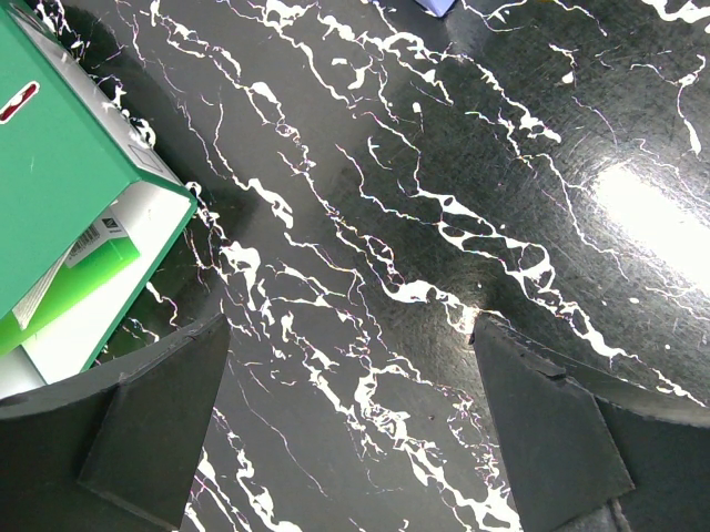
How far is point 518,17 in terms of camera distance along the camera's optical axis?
25.7 cm

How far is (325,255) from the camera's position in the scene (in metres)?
0.317

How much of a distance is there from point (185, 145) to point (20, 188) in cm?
12.1

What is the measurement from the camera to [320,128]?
1.025ft

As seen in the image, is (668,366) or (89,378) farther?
(668,366)

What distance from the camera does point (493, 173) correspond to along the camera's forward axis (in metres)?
0.268

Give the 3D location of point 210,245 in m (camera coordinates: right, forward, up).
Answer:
(-0.121, 0.358, 0.020)

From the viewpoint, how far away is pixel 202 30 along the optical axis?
348 millimetres

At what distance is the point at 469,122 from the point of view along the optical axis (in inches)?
10.69

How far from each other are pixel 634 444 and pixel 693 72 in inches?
9.73

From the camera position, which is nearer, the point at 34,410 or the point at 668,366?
the point at 34,410

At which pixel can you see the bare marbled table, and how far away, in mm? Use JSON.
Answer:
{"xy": [367, 255], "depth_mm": 304}

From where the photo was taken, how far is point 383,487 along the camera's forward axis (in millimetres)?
310

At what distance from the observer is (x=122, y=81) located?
38.6 centimetres

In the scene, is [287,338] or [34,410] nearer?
[34,410]

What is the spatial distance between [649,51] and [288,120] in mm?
228

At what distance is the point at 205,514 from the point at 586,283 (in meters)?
0.363

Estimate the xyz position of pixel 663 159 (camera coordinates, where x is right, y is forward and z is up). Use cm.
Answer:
(16.7, 23.3, 6.1)
